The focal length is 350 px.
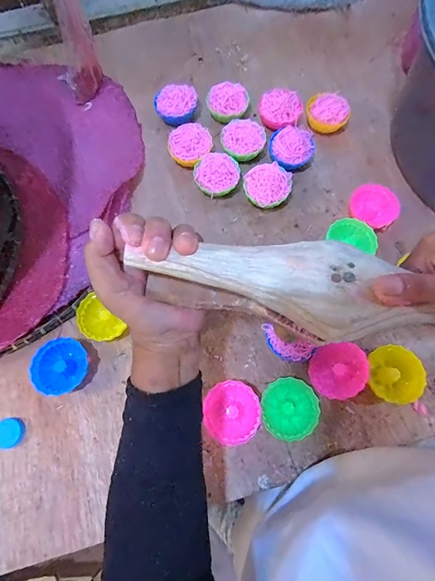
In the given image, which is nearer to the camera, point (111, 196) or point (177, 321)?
point (177, 321)

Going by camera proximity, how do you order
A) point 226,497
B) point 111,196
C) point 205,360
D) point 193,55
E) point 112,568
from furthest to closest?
point 193,55
point 111,196
point 205,360
point 226,497
point 112,568

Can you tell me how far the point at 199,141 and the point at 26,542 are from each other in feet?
1.631

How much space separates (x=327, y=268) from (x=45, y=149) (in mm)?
445

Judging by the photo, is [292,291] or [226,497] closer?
[292,291]

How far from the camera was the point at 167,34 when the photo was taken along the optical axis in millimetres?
573

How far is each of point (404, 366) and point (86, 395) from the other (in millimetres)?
358

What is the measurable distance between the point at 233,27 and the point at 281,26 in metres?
0.083

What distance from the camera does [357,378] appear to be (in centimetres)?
36.4

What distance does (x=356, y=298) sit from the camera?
0.226 meters

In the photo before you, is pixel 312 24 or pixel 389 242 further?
pixel 312 24

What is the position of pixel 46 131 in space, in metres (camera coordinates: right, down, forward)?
(-0.246, -0.229, 0.497)

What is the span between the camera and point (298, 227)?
45.6 centimetres

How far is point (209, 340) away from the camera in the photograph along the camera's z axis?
16.14 inches

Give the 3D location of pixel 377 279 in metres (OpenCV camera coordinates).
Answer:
(0.104, -0.007, 0.226)

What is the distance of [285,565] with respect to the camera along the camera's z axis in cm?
22.9

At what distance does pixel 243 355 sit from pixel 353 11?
603mm

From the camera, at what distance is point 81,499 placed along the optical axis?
358 mm

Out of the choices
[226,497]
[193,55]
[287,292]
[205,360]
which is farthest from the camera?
[193,55]

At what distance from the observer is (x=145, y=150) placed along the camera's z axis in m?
0.500

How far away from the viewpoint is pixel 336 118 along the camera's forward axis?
48.4 cm

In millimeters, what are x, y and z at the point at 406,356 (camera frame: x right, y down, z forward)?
(208, 73, 380)

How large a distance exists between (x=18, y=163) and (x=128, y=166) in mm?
151
